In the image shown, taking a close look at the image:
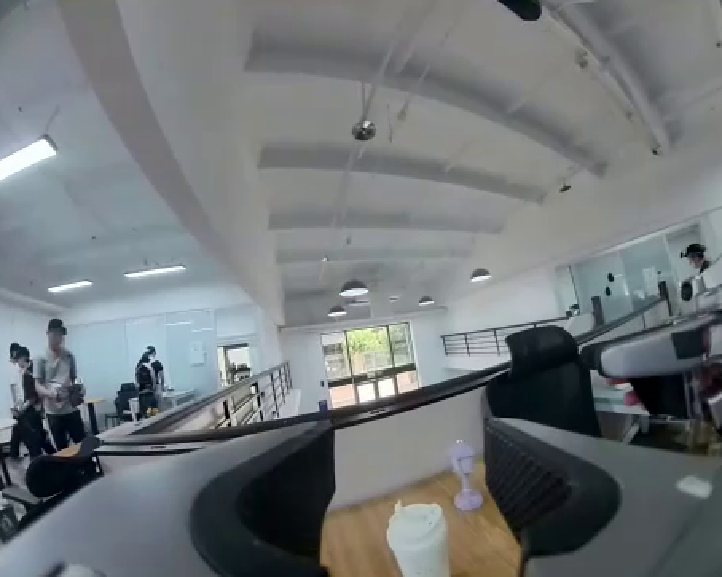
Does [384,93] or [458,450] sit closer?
[458,450]

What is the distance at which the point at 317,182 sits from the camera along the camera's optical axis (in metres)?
3.701

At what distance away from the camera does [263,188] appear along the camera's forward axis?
3.647 meters

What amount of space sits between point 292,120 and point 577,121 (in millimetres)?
3773

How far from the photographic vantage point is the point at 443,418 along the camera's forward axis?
690 millimetres

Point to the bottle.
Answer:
[421, 555]

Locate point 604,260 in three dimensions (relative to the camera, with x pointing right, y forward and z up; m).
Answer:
(5.496, 3.783, 0.795)

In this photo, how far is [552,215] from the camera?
4.215 metres

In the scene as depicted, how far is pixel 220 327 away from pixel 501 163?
6331 millimetres

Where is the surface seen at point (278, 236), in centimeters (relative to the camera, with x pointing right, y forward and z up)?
(-170.0, 495.4, 105.6)

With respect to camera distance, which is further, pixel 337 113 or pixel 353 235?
pixel 353 235

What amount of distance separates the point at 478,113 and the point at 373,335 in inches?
223.89

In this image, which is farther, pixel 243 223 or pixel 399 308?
pixel 399 308

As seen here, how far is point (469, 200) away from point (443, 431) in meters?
4.799

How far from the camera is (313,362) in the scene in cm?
663.0

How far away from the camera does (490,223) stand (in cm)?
544.0

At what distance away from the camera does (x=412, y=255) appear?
6126 mm

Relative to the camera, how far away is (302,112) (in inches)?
97.91
